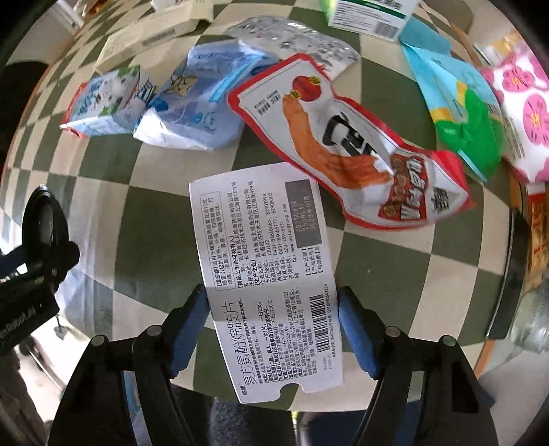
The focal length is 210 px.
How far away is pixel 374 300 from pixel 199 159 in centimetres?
17.9

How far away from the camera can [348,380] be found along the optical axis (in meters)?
0.149

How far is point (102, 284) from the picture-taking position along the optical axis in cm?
15.0

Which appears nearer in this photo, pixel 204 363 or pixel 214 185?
pixel 214 185

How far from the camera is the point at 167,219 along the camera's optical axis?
0.151 m

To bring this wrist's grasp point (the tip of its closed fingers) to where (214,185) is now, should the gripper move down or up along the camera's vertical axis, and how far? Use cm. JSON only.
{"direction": "up", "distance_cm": 6.7}

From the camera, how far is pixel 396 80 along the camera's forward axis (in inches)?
6.02

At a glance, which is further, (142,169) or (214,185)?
(142,169)

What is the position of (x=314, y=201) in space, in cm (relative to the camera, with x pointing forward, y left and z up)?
(13.2, -2.6, 2.1)

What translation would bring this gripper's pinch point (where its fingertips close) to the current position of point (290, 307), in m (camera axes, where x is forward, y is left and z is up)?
(0.001, -0.010, -0.011)

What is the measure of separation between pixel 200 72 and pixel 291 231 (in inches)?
6.38

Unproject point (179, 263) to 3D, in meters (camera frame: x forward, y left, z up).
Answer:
(0.151, 0.072, -0.023)

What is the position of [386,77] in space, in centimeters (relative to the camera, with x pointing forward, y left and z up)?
(15.3, -11.9, 16.5)

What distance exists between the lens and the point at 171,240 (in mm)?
151

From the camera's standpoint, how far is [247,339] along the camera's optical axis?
0.130 metres

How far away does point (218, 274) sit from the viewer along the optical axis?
0.419 feet

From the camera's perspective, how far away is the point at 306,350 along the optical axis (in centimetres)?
12.9

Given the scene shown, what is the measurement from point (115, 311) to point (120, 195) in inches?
4.32

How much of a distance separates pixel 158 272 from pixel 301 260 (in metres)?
0.113

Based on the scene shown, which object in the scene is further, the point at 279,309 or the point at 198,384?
the point at 198,384

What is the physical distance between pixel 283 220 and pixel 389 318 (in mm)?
126

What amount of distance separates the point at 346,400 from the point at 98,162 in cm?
34.1

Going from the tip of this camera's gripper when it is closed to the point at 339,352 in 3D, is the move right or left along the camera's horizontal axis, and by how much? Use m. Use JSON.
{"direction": "right", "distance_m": 0.045}

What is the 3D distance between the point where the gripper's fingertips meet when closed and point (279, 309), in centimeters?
1.2

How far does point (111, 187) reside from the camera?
15.1cm
